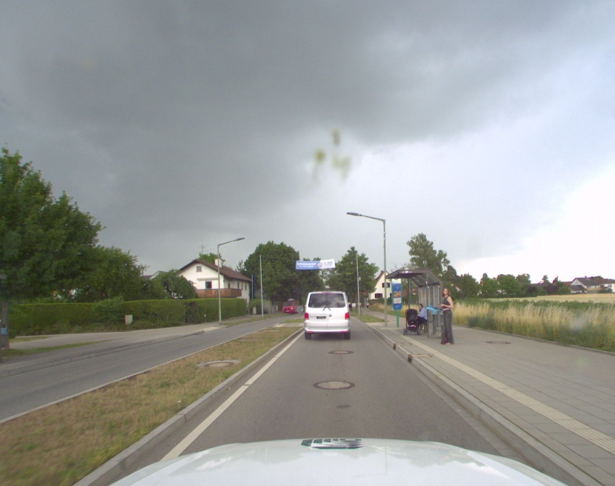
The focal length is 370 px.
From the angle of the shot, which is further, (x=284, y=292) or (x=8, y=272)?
(x=284, y=292)

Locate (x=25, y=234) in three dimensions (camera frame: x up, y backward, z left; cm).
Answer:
(21, -1334, 962)

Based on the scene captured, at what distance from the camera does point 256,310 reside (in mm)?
51594

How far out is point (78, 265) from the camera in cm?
1391

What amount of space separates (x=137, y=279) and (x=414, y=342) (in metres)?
25.3

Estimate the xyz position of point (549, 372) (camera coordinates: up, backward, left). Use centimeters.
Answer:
(-236, -632, -450)

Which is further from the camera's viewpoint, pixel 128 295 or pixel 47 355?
pixel 128 295

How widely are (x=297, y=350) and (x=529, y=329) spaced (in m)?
8.76

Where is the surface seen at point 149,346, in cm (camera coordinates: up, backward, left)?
(-426, -1512, 651)

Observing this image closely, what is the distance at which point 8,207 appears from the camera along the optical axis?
1279 centimetres

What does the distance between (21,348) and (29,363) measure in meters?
6.61

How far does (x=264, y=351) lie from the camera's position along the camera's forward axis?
33.5 feet

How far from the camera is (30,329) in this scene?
1025 inches

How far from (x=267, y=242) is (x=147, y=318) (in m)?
43.6

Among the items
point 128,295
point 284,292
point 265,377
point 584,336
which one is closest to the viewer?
point 265,377

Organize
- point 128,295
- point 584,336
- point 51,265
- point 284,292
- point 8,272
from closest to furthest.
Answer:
point 584,336, point 8,272, point 51,265, point 128,295, point 284,292

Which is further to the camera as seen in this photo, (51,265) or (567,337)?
(51,265)

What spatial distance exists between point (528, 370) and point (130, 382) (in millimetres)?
7710

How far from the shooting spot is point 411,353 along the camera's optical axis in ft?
30.0

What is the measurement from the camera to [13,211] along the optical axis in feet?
42.6

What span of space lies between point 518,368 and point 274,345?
7281 mm

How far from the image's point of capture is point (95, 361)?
11.2m

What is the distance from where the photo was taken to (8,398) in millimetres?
6565
